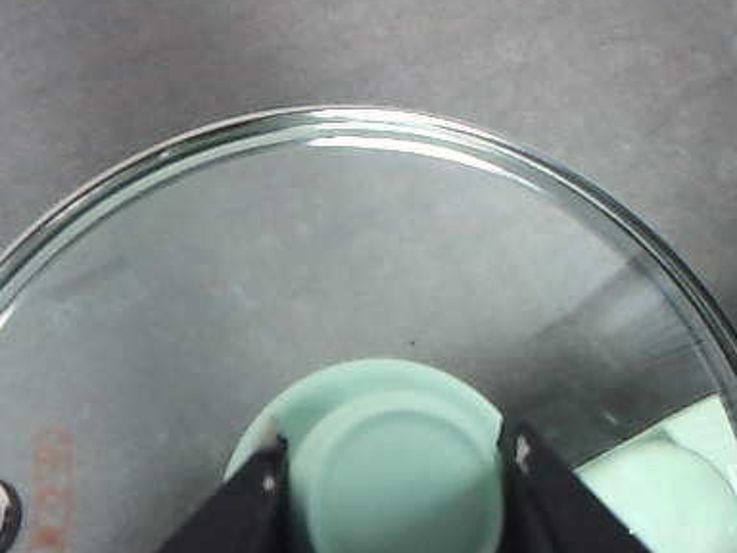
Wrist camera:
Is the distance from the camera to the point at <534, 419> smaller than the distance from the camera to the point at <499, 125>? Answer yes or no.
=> yes
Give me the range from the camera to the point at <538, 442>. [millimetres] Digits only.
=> 113
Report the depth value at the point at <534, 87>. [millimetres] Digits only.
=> 462
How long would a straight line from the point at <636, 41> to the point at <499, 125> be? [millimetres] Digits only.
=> 95
